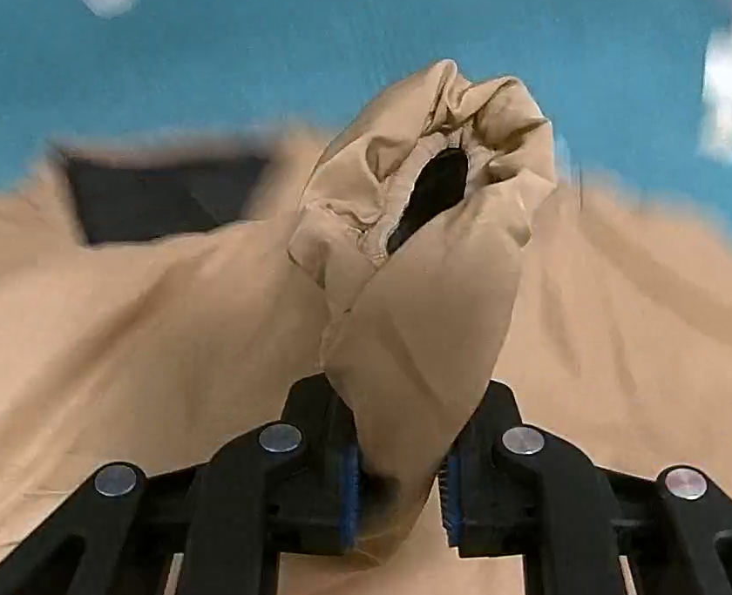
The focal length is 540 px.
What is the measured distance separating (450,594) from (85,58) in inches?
16.03

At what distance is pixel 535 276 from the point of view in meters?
0.237

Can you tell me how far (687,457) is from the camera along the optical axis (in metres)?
0.195

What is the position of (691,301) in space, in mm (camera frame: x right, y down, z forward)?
(158, 8, 228)

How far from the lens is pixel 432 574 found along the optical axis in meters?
0.190

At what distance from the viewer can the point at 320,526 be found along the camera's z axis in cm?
7.2

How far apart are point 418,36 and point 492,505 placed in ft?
1.126

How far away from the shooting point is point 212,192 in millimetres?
273

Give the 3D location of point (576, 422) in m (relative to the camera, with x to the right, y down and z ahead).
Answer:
(0.087, 0.056, 0.212)

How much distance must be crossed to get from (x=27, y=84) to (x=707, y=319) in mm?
470

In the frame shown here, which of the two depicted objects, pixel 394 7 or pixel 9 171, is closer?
pixel 9 171

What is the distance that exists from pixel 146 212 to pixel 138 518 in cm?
22.8

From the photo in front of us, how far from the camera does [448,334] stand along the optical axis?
0.086 m

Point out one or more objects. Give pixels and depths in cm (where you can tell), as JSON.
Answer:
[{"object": "teal bedspread", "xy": [139, 58], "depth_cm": 33.5}, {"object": "tan jacket", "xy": [52, 337]}]

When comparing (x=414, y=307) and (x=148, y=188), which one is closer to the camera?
(x=414, y=307)

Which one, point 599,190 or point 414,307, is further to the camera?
point 599,190

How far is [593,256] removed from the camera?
0.239m

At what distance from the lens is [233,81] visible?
1.066ft
